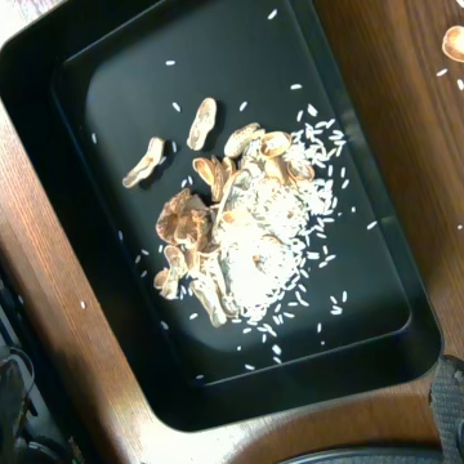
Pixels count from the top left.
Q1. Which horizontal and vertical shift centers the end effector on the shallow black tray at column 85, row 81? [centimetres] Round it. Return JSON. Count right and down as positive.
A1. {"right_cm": -10, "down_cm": -4}

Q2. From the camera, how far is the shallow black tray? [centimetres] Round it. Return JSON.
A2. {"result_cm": 28}

